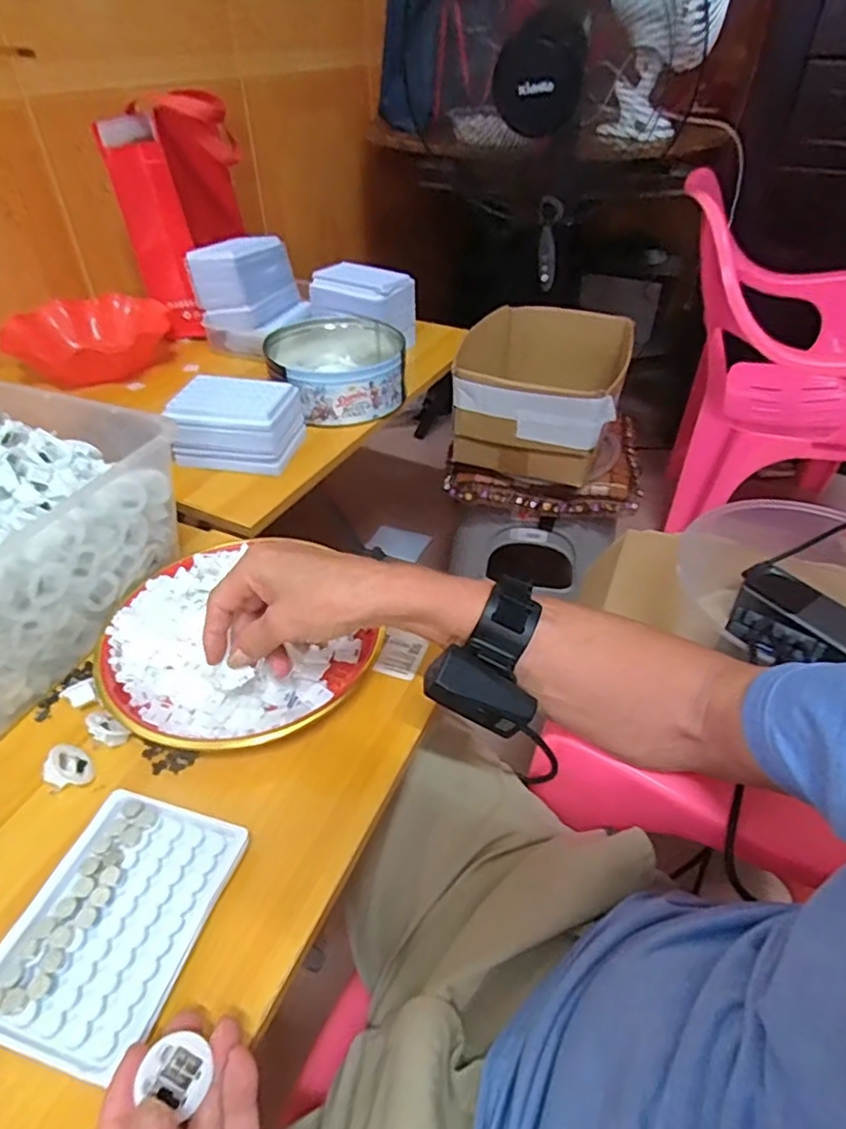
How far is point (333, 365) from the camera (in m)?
0.817
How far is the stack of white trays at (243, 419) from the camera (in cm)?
75.6
